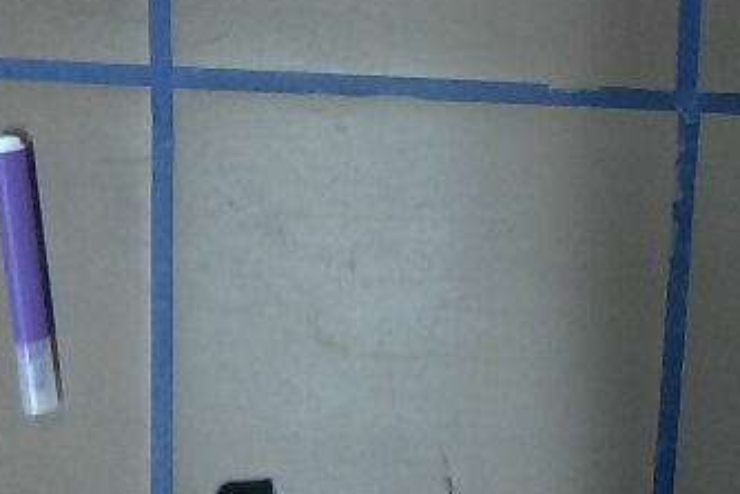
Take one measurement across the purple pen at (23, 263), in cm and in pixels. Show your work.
True size ≈ 13.3 cm
Edges: (7, 135), (43, 412)
Apparent size = sqrt((43 - 7)^2 + (412 - 135)^2) = 279 px
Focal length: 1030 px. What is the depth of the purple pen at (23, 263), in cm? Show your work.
Depth = focal length * true size / apparent size = 1030 * 13.3 / 279 = 49.1 cm
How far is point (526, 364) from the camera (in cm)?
48.0
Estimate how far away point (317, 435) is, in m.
0.49
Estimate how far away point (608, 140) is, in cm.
46.2
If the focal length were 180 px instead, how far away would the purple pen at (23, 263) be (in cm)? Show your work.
Depth = focal length * true size / apparent size = 180 * 13.3 / 279 = 8.6 cm
